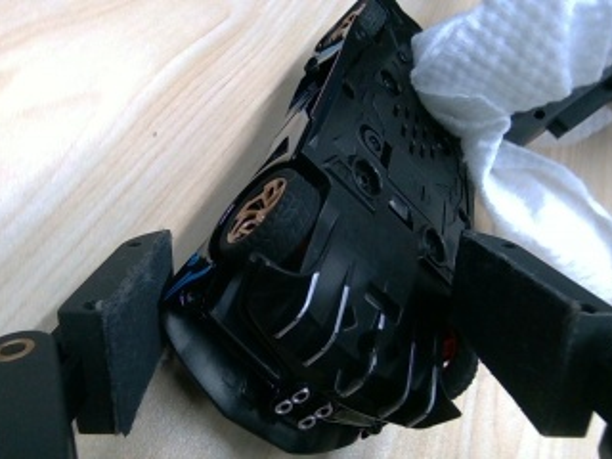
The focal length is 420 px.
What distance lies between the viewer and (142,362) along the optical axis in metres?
0.07

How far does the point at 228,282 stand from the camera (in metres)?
0.08

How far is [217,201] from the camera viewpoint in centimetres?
12.7

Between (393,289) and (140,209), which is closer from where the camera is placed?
(393,289)

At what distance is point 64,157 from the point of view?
113mm

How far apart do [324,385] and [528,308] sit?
3.8 centimetres

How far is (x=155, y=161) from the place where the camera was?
0.12 m

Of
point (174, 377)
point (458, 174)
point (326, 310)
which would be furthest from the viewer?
point (458, 174)

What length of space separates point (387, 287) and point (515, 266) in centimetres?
2.3

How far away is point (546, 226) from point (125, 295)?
128mm

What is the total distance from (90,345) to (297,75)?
137mm

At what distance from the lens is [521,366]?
75mm

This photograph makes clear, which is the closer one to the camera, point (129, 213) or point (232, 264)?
point (232, 264)

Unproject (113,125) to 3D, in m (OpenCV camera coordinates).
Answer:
(-0.059, -0.032, 0.124)

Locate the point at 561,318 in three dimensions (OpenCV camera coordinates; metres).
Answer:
(0.040, 0.014, 0.067)

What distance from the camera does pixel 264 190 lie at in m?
0.08

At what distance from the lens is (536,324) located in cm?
7.2

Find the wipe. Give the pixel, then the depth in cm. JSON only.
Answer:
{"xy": [524, 87], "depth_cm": 11.8}
